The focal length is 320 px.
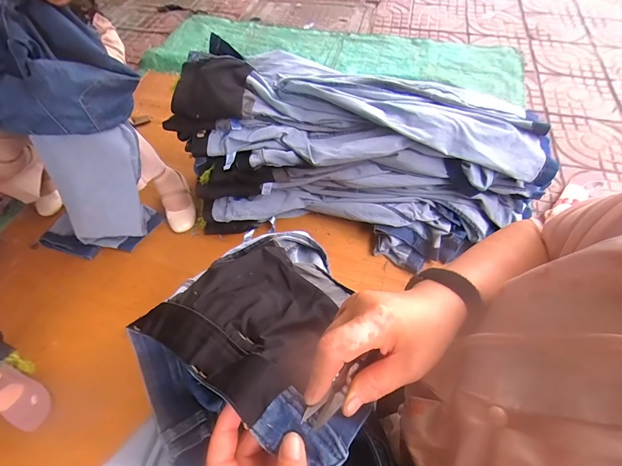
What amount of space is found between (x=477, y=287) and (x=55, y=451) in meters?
1.00

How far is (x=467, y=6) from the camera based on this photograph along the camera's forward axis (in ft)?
4.84

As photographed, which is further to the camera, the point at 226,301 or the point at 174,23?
the point at 174,23

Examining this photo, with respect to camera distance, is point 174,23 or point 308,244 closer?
point 308,244

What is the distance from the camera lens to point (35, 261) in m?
0.98

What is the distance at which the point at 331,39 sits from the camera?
1.49 meters

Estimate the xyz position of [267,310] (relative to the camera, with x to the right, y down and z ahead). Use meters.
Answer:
(-0.047, 0.082, 0.338)

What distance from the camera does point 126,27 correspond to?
1.62 metres

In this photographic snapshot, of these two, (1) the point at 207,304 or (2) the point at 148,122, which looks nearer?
(1) the point at 207,304

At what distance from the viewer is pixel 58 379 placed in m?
0.81

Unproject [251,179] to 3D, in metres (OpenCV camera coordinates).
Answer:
(-0.166, -0.149, 0.886)

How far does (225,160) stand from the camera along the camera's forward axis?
874 mm

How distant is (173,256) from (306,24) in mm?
1334

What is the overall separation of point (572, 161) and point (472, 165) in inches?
24.89

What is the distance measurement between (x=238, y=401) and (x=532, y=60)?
5.898 feet

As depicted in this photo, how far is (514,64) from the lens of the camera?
1.40 m

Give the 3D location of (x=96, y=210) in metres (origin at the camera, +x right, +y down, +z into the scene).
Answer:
(-0.597, -0.061, 0.884)

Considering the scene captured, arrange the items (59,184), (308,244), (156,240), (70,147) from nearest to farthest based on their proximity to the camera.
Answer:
(308,244) < (70,147) < (59,184) < (156,240)

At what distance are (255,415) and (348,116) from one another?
74.1 centimetres

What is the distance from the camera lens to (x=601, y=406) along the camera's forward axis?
0.17 metres

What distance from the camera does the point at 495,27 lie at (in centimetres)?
150.5

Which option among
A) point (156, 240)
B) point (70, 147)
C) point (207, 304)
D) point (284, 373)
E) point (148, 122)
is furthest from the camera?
point (148, 122)

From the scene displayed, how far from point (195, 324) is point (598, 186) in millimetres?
1331
